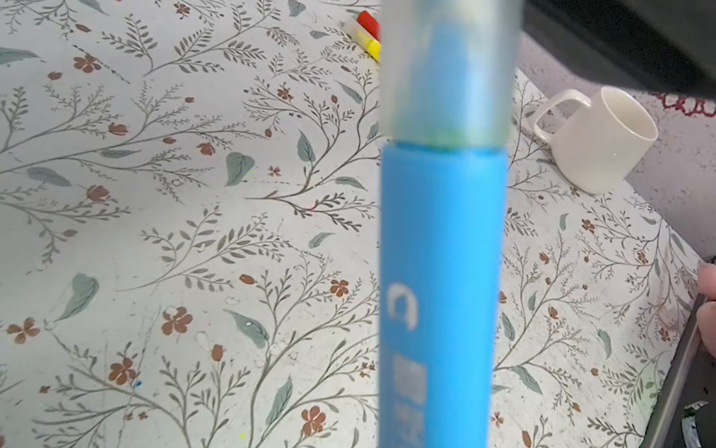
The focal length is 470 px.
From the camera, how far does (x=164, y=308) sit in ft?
0.976

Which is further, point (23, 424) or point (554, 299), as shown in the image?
point (554, 299)

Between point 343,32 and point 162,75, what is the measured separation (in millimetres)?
204

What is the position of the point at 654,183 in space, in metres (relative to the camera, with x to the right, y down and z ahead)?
(0.415, -0.054, 0.611)

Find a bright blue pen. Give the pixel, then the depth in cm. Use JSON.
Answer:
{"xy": [435, 324], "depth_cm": 5.2}

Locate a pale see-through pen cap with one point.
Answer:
(453, 30)

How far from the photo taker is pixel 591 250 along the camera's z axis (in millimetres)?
475

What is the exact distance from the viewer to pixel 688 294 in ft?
1.622

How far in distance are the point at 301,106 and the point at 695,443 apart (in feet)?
1.411

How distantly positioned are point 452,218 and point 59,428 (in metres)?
0.266

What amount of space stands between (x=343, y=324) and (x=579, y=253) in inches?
10.83

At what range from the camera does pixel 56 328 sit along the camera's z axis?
27.4 cm

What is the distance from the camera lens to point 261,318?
0.313 m

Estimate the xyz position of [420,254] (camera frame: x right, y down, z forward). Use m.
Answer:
(0.007, 0.003, 0.051)

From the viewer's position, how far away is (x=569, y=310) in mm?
413

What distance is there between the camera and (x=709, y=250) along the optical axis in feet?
1.914

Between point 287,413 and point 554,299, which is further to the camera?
point 554,299

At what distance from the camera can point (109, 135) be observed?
1.154 feet

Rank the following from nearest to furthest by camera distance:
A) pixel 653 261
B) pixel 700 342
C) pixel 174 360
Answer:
1. pixel 174 360
2. pixel 700 342
3. pixel 653 261
